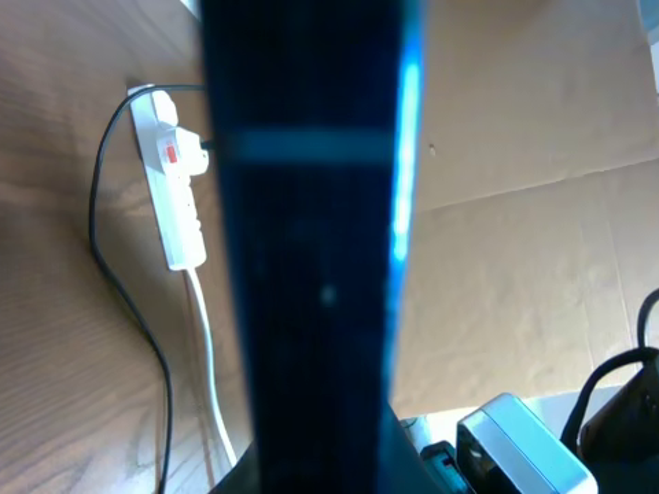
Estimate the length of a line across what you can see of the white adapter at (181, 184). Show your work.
True size: about 19.6 cm
Opposite edges: (159, 91), (200, 263)
Size in the image = sqrt((200 - 159)^2 + (263 - 91)^2) = 177 px
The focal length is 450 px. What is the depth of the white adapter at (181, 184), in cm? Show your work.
Distance = focal length * true size / size in the image = 450 * 19.6 / 177 = 49.8 cm
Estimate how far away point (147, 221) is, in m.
0.469
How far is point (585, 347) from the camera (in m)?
0.837
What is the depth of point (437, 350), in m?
0.895
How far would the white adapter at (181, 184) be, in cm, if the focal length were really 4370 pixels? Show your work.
Distance = focal length * true size / size in the image = 4370 * 19.6 / 177 = 483.9 cm
